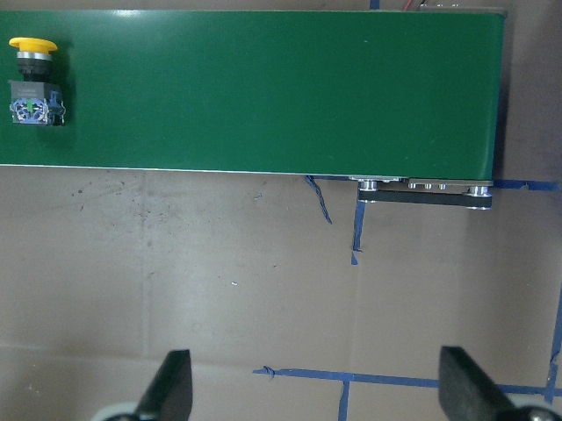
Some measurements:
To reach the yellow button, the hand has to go left.
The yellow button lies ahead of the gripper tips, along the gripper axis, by 24 centimeters.
